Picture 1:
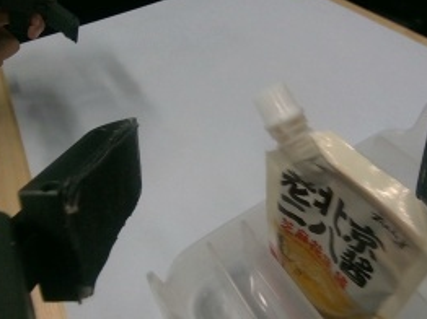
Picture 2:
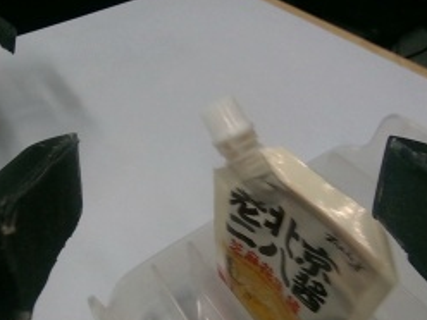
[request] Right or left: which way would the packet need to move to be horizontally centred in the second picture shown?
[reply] left
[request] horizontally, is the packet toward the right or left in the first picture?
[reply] right
